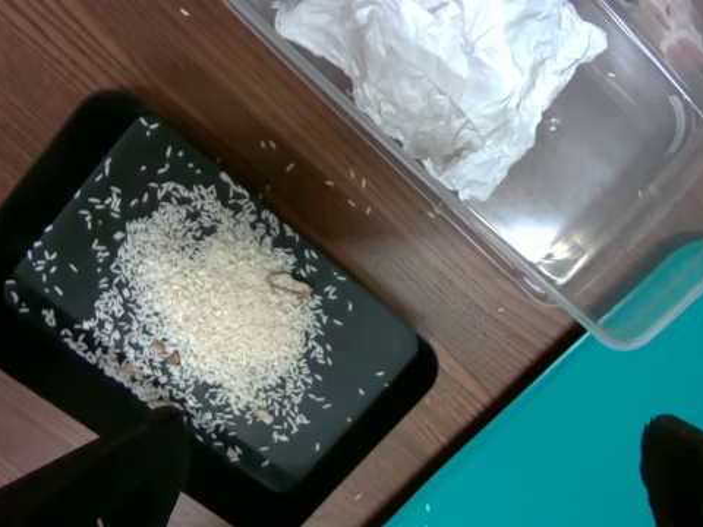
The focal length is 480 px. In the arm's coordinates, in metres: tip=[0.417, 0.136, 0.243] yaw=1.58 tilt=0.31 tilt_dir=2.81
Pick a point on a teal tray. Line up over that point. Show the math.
Teal tray: at (680, 352)
Spot straight below the gripper: (379, 254)
Offset right in the picture ≈ 0.233 m
Offset up in the picture ≈ -0.077 m
Picture right, in the arm's axes = (cos(yaw), sin(yaw)) = (cos(1.58), sin(1.58)) = (-0.009, 1.000)
Picture up, in the arm's axes = (-sin(yaw), cos(yaw)) = (-1.000, -0.009)
Move = offset right × picture right + offset up × picture up = 0.233 × (-0.009, 1.000) + (-0.077) × (-1.000, -0.009) = (0.075, 0.234) m
New position = tip + move = (0.417, 0.136) + (0.075, 0.234) = (0.492, 0.370) m
Length of the move = √(0.075² + 0.234²) = 0.246 m
Lined up before the move (within 0.02 m)? 0.246 ≥ 0.02, so no
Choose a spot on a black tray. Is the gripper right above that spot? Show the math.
Black tray: at (372, 344)
Spot straight below the gripper: (379, 254)
Offset right in the picture ≈ -0.006 m
Offset up in the picture ≈ -0.066 m
Picture right, in the arm's axes = (cos(yaw), sin(yaw)) = (cos(1.58), sin(1.58)) = (-0.009, 1.000)
Picture up, in the arm's axes = (-sin(yaw), cos(yaw)) = (-1.000, -0.009)
Move = offset right × picture right + offset up × picture up = -0.006 × (-0.009, 1.000) + (-0.066) × (-1.000, -0.009) = (0.066, -0.005) m
New position = tip + move = (0.417, 0.136) + (0.066, -0.005) = (0.483, 0.131) m
Length of the move = √(0.066² + (-0.005)²) = 0.066 m
Lined up (within 0.02 m)? 0.066 ≥ 0.02, so no
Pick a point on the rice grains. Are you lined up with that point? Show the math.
Rice grains: at (211, 306)
Spot straight below the gripper: (379, 254)
Offset right in the picture ≈ -0.118 m
Offset up in the picture ≈ -0.036 m
Picture right, in the arm's axes = (cos(yaw), sin(yaw)) = (cos(1.58), sin(1.58)) = (-0.009, 1.000)
Picture up, in the arm's axes = (-sin(yaw), cos(yaw)) = (-1.000, -0.009)
Move = offset right × picture right + offset up × picture up = -0.118 × (-0.009, 1.000) + (-0.036) × (-1.000, -0.009) = (0.037, -0.118) m
New position = tip + move = (0.417, 0.136) + (0.037, -0.118) = (0.454, 0.018) m
Length of the move = √(0.037² + (-0.118)²) = 0.124 m
Lined up (within 0.02 m)? 0.124 ≥ 0.02, so no
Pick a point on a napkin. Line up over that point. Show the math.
Napkin: at (445, 81)
Spot straight below the gripper: (379, 254)
Offset right in the picture ≈ 0.038 m
Offset up in the picture ≈ 0.110 m
Picture right, in the arm's axes = (cos(yaw), sin(yaw)) = (cos(1.58), sin(1.58)) = (-0.009, 1.000)
Picture up, in the arm's axes = (-sin(yaw), cos(yaw)) = (-1.000, -0.009)
Move = offset right × picture right + offset up × picture up = 0.038 × (-0.009, 1.000) + 0.110 × (-1.000, -0.009) = (-0.110, 0.037) m
New position = tip + move = (0.417, 0.136) + (-0.110, 0.037) = (0.307, 0.173) m
Length of the move = √((-0.110)² + 0.037²) = 0.116 m
Lined up before the move (within 0.02 m)? 0.116 ≥ 0.02, so no
